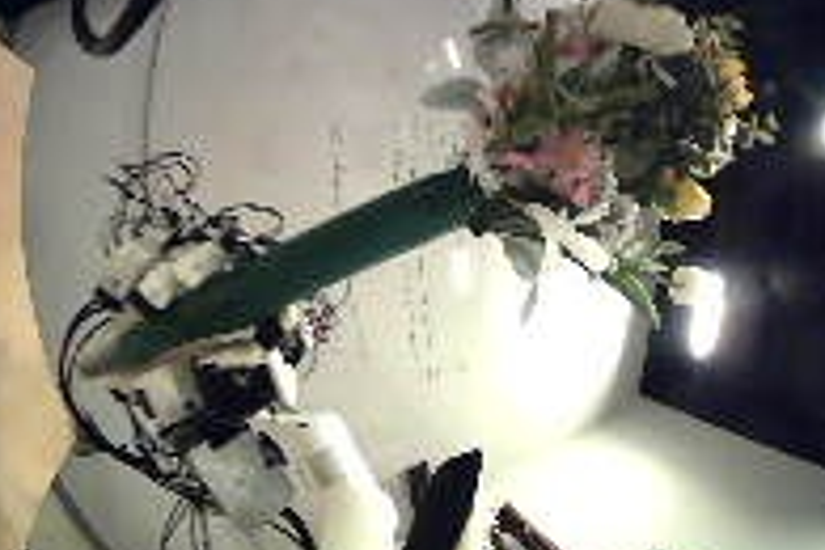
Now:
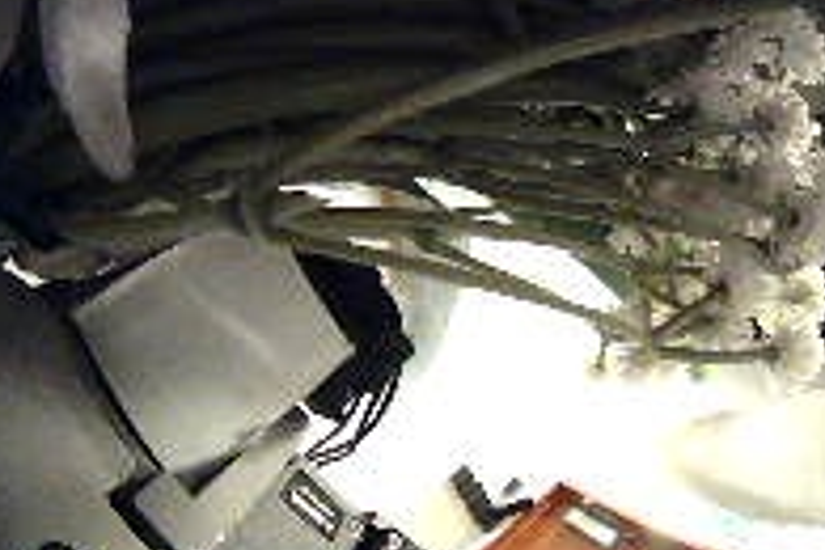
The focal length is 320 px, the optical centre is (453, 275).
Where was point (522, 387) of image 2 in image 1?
[499, 405]
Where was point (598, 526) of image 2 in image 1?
out of view
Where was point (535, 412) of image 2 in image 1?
[502, 432]
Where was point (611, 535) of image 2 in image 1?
out of view
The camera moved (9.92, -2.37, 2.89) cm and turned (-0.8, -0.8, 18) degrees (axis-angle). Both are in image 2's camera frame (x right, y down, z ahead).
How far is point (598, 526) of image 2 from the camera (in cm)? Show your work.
Match in image 1: out of view, so can't triangulate
Depth by eye ≈ 118.8 cm
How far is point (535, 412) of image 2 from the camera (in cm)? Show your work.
Match in image 1: (502, 432)
Lens distortion: too large to triangulate
Depth by eye ≈ 155.8 cm
